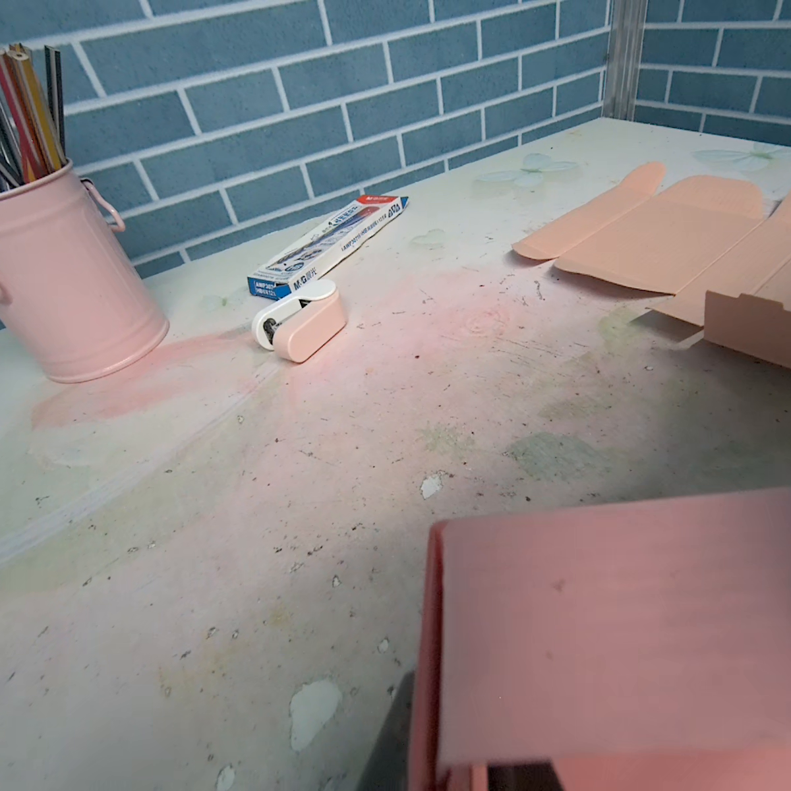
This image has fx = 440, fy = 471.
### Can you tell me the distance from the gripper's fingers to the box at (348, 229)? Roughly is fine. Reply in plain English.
It measures 17 inches.

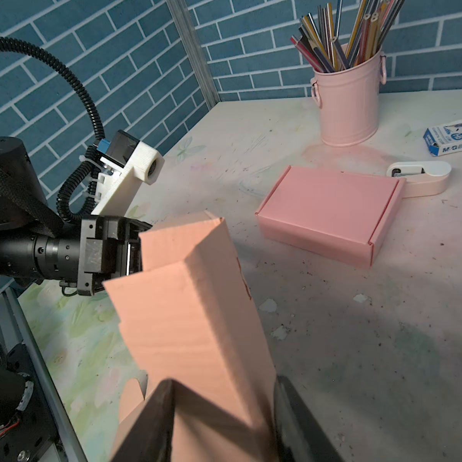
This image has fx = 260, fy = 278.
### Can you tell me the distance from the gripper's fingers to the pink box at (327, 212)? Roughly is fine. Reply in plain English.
It measures 11 inches.

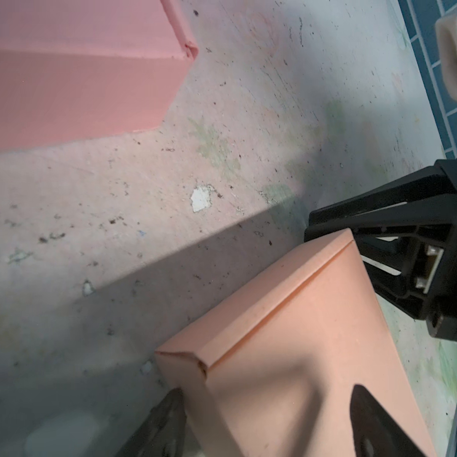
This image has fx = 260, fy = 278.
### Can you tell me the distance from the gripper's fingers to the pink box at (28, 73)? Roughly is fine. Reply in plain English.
It measures 4 inches.

